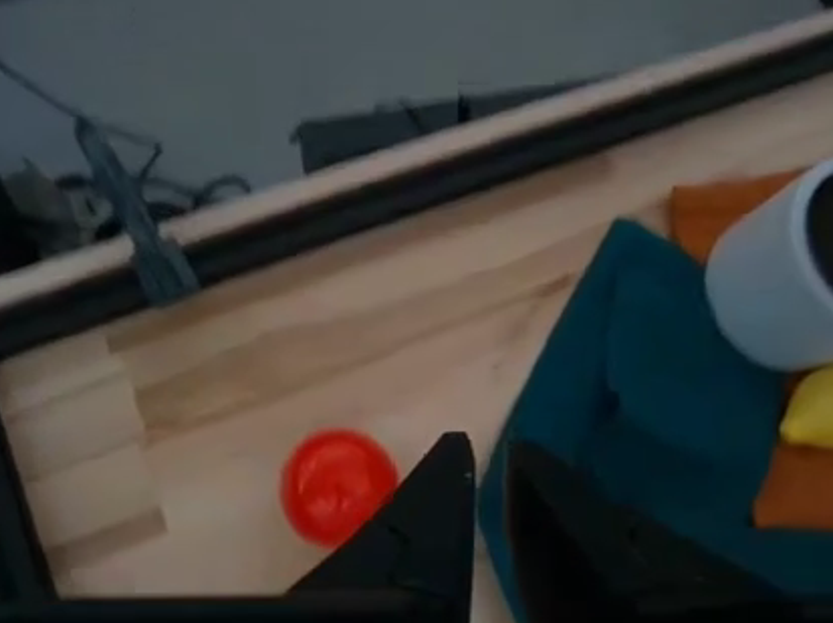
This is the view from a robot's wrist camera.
Prompt: If the teal cloth at (648,404) were pushed a little toward the right edge of the frame, would it get farther from the centre?
Response: Yes

Prompt: If air were blown at the teal cloth at (648,404) from the photo's middle outward, which way would the teal cloth at (648,404) be pushed, left or right?
Response: Right

